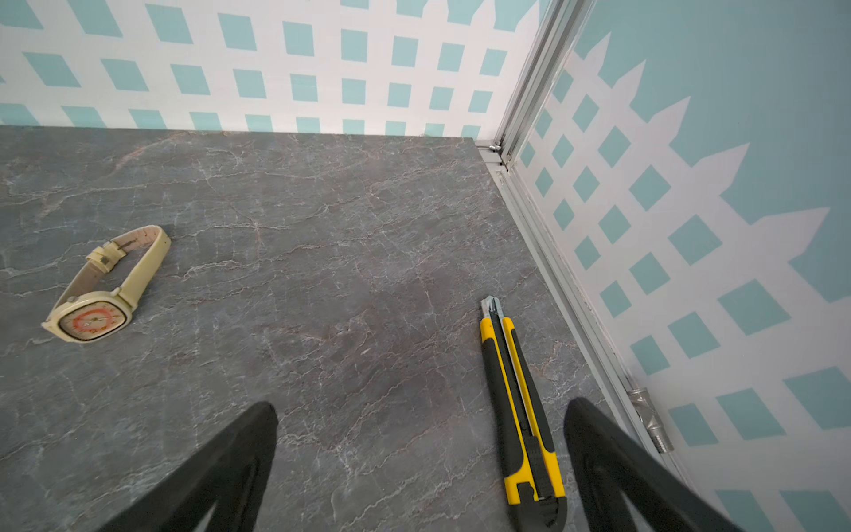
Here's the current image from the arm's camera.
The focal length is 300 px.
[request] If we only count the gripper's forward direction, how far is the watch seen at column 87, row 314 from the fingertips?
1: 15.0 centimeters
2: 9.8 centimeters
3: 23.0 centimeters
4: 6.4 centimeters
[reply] 2: 9.8 centimeters
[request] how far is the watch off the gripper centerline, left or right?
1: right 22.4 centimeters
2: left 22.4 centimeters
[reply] 2: left 22.4 centimeters
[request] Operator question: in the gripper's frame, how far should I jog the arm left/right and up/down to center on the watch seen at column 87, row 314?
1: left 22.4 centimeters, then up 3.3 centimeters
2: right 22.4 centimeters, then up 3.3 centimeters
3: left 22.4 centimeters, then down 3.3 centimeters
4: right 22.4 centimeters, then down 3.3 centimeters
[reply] 3: left 22.4 centimeters, then down 3.3 centimeters
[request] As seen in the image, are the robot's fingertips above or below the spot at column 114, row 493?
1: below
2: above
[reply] 2: above
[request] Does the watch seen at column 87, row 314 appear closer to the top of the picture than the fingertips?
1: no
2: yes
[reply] 2: yes
